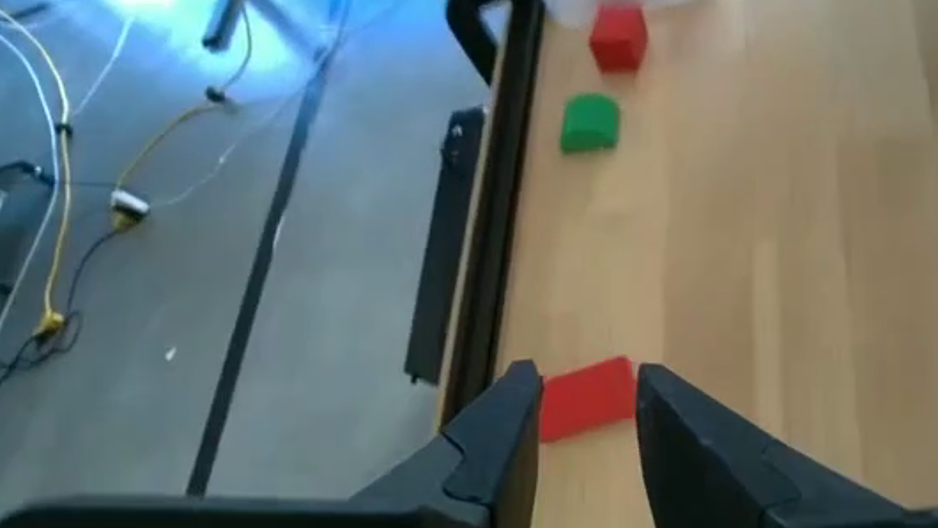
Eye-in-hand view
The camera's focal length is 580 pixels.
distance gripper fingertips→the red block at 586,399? 0.200 m
